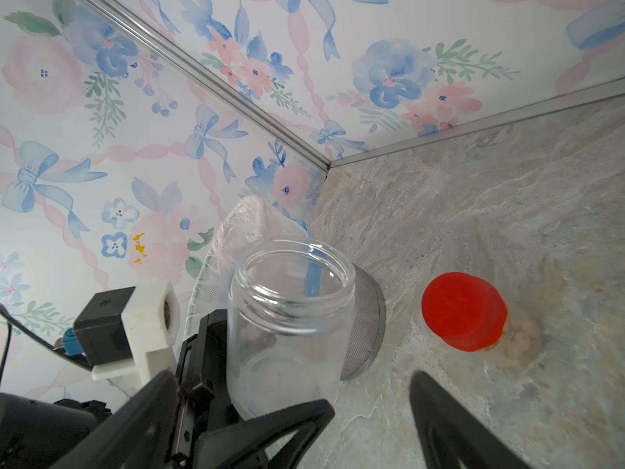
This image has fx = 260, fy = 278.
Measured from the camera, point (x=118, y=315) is 13.4 cm away.
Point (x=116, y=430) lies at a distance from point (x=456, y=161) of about 56.2 cm.
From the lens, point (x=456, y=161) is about 49.9 cm away.
